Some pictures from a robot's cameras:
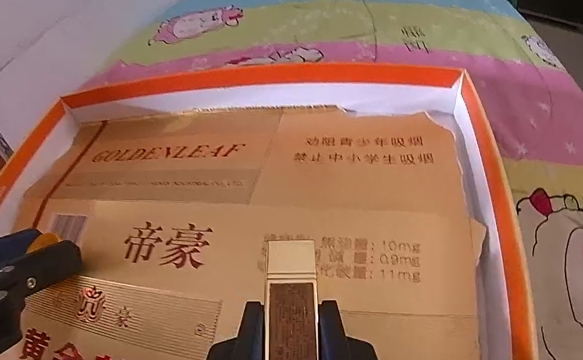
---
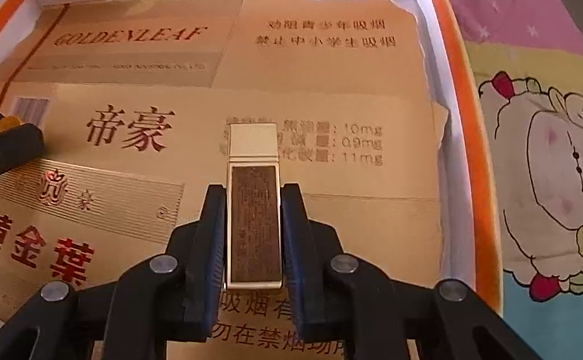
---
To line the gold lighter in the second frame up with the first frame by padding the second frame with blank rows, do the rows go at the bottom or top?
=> top
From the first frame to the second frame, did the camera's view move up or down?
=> down
